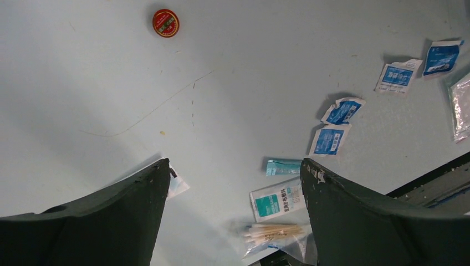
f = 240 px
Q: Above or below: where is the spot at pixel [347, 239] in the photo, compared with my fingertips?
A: below
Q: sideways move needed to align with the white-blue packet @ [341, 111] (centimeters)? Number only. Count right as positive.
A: +14
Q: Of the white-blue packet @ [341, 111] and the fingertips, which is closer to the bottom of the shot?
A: the fingertips
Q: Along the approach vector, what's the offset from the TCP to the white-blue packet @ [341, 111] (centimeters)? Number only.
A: 14
